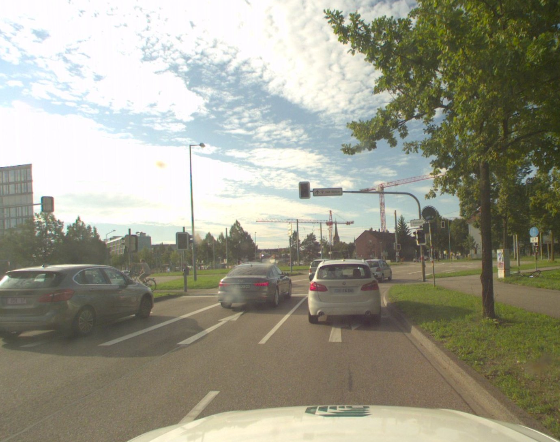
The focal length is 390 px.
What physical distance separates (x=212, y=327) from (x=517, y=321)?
21.8 ft

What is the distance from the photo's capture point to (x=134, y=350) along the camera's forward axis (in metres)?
7.25

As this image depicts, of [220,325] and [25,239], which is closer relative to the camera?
[220,325]

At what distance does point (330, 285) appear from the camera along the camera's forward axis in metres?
8.84

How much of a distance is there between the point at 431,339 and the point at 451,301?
5.01 meters

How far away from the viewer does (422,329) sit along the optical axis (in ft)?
23.4

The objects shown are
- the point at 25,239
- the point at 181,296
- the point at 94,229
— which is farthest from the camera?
the point at 94,229

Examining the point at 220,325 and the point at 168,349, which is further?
the point at 220,325

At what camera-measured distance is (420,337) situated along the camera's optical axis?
22.7 feet

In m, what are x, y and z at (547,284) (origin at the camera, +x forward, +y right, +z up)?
(13.35, 10.03, -2.31)

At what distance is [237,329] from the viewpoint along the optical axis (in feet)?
29.4

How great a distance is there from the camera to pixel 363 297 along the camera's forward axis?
8722mm

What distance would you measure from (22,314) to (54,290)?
0.68 m

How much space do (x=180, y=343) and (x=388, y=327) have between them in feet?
14.4

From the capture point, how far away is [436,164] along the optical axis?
9452mm

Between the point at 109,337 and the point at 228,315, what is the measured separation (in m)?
3.48

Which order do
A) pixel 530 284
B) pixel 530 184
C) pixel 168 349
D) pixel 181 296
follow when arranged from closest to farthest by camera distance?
pixel 168 349 < pixel 530 284 < pixel 181 296 < pixel 530 184

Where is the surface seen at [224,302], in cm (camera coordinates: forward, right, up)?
(1227, -163, -249)

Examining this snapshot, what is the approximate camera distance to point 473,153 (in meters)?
6.42

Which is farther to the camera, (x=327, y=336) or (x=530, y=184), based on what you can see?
(x=530, y=184)

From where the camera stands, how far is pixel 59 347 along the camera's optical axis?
7843 millimetres

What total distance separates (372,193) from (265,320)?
15016 mm

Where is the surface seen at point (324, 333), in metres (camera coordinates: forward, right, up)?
(8.16, 0.99, -2.38)
